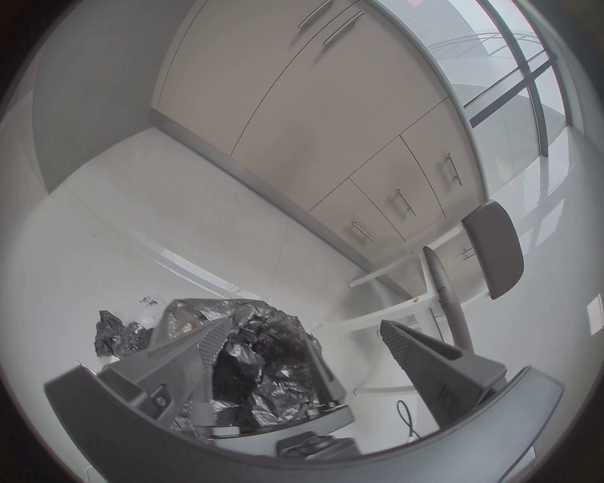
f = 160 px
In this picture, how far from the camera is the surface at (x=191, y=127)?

The camera is 44.1 cm from the surface at (x=191, y=127).

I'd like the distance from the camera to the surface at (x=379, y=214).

63.8 cm or so.

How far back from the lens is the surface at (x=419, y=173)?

About 47.5 cm.

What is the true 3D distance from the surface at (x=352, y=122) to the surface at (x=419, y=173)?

The distance is about 30.1 cm.

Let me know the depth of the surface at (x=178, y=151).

About 50.8 cm from the camera.

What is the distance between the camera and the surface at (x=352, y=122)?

Approximately 40.6 cm.

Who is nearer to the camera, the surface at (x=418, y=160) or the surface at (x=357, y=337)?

The nearer one is the surface at (x=418, y=160).

